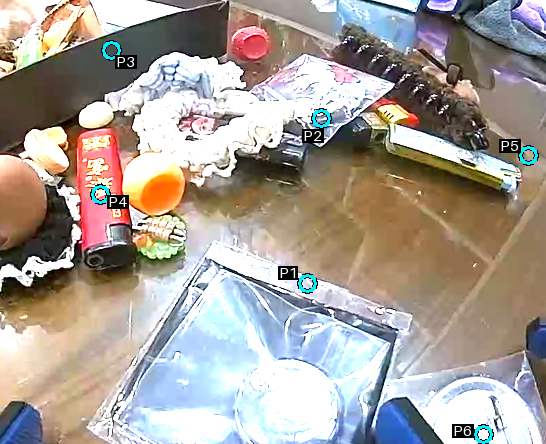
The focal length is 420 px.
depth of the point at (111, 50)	21 cm
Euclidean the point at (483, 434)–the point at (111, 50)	24 cm
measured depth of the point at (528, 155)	25 cm
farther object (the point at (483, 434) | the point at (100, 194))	the point at (100, 194)
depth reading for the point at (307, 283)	15 cm
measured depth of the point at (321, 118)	21 cm
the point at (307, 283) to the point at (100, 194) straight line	9 cm
